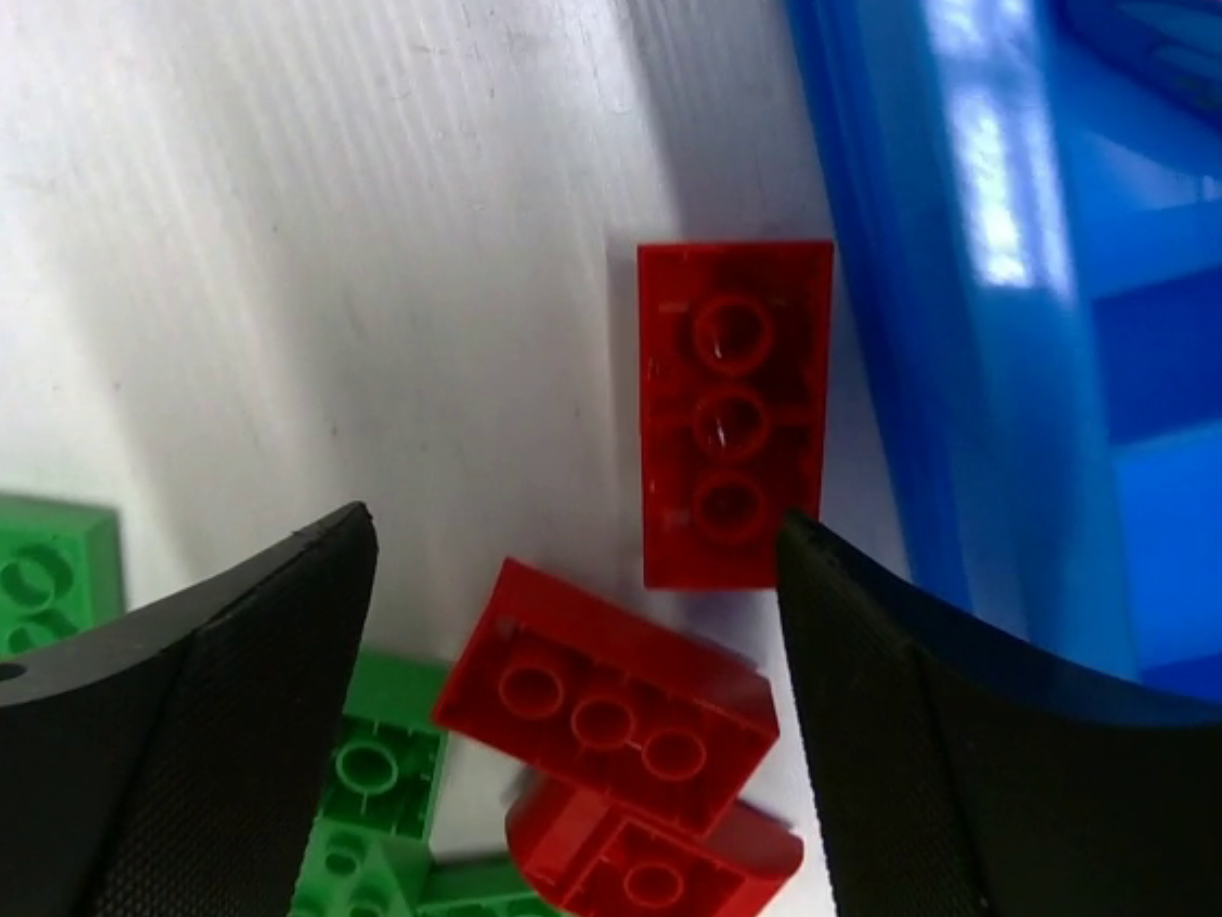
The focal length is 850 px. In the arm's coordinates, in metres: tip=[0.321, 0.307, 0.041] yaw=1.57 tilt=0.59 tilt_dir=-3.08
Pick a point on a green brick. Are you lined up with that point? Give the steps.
Green brick: at (35, 579)
Going straight down, the gripper lands at: (582, 473)
Error right in the picture: about -0.118 m
Error up in the picture: about -0.024 m
Picture right, in the arm's axes = (cos(yaw), sin(yaw)) = (cos(1.57), sin(1.57)) = (0.001, 1.000)
Picture up, in the arm's axes = (-sin(yaw), cos(yaw)) = (-1.000, 0.001)
Move = error right * picture right + error up * picture up = -0.118 * (0.001, 1.000) + (-0.024) * (-1.000, 0.001) = (0.024, -0.118) m
Goal = tip + move = (0.321, 0.307) + (0.024, -0.118) = (0.345, 0.189) m
Distance to move = sqrt(0.024^2 + (-0.118)^2) = 0.120 m
Lined up (within 0.02 m)? 0.120 >= 0.02, so no
